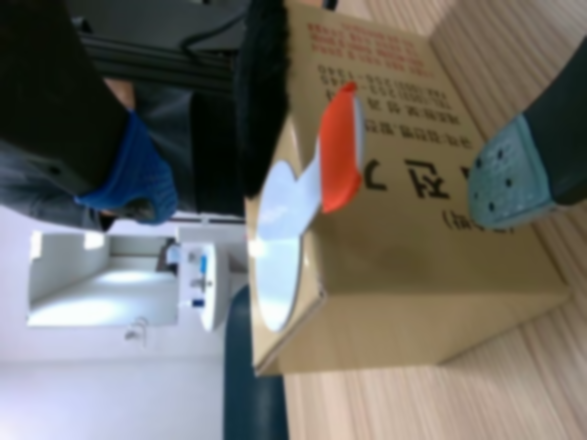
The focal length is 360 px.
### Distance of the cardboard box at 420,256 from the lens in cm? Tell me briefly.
Its depth is about 11.9 centimeters.

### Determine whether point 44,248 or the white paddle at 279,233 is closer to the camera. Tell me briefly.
The white paddle at 279,233 is closest.

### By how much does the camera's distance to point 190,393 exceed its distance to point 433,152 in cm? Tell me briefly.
Estimated 190.5 centimeters.

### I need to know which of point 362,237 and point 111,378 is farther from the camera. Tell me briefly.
My answer is point 111,378.

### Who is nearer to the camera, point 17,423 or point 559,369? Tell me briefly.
Point 559,369, it seems.

